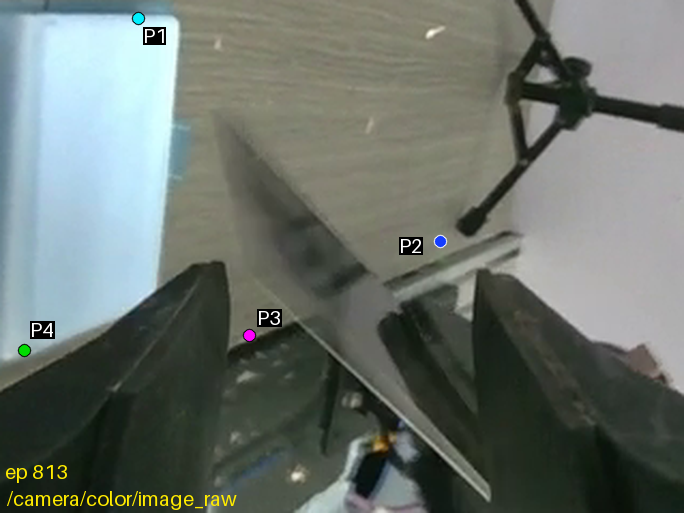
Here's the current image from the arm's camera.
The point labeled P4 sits 268 mm from the camera.
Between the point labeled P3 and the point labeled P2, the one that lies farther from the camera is the point labeled P2.
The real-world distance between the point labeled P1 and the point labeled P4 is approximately 100 mm.
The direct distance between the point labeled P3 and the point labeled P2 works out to 253 mm.
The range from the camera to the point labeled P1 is 264 mm.
